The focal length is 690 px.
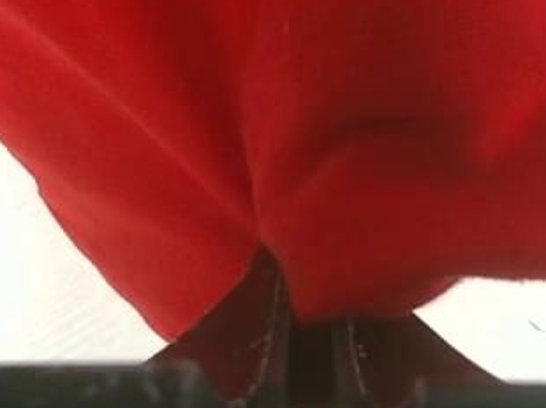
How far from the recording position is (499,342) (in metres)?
0.39

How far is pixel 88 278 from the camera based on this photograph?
0.31 meters

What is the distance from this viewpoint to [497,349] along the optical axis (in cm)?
38.6

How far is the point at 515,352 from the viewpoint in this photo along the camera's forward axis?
0.39 m

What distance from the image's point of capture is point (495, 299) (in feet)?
1.23
